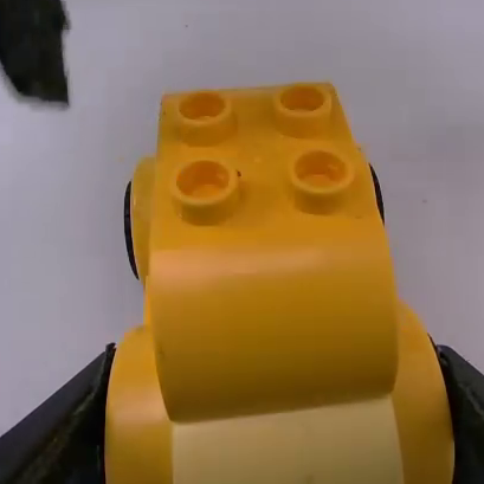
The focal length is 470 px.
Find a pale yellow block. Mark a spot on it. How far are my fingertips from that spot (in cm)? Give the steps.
Where the fingertips would meet: at (280, 375), depth ≈ 9.5 cm
Pale yellow block: at (337, 443), depth ≈ 6.7 cm
Forward = object depth - fingertip depth = 6.7 - 9.5 = -2.8 cm
Right of the fingertips ≈ 0.8 cm
Down from the fingertips ≈ 0.0 cm
Distance = √(forward² + right² + down²) = √((-2.8)² + 0.8² + 0.0²) = 2.9 cm
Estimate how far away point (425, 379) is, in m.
0.074
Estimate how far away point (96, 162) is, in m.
0.156
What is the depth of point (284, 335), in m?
0.064
